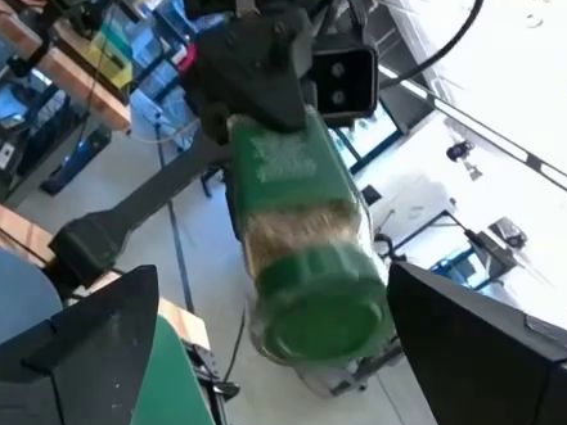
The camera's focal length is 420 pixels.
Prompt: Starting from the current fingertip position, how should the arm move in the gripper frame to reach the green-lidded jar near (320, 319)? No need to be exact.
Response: Right 12 mm / down 15 mm / forward 7 mm.

